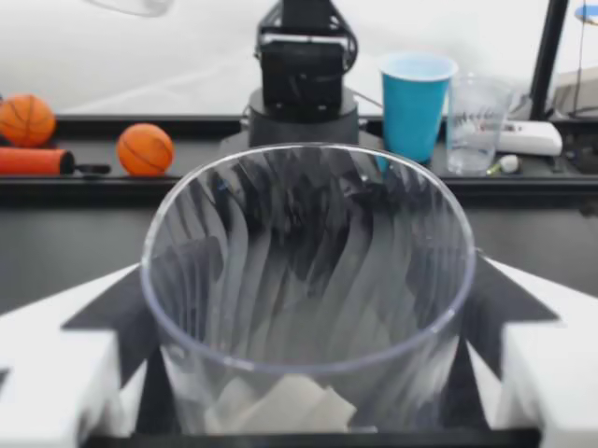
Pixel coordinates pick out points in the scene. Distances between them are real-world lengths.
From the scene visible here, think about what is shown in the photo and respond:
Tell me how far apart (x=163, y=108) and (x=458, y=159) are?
42.0 centimetres

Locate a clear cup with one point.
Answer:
(476, 112)

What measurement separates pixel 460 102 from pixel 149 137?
35.5 cm

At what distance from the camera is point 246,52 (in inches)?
35.16

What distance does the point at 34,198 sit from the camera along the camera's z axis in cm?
63.6

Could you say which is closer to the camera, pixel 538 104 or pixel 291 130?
pixel 291 130

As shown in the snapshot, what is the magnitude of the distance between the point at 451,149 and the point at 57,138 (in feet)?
1.619

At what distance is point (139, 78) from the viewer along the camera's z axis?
0.867 metres

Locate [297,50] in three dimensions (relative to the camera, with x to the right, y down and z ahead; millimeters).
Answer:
(-19, -167, 584)

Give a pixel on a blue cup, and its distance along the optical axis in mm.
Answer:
(416, 98), 672 mm

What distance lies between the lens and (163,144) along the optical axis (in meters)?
0.664

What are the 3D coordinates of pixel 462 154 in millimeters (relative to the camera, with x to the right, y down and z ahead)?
(172, -79, 709)

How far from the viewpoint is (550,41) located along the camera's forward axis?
2.465 ft

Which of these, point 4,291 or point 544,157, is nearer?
point 4,291

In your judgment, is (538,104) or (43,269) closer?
(43,269)

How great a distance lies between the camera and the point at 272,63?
23.41 inches

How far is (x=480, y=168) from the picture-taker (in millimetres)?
708

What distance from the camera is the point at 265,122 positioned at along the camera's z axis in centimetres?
61.2

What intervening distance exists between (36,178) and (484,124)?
0.503 meters
